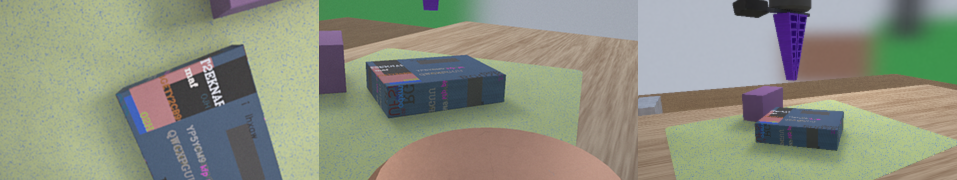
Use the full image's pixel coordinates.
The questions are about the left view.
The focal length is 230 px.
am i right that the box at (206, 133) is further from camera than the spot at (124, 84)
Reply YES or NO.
NO.
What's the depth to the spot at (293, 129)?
23.5 cm from the camera.
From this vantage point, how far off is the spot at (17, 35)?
About 23.1 cm from the camera.
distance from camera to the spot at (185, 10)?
22.1 cm, roughly.
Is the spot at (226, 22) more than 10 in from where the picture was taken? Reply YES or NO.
NO.
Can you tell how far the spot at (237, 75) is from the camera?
I'd say 19.2 cm.
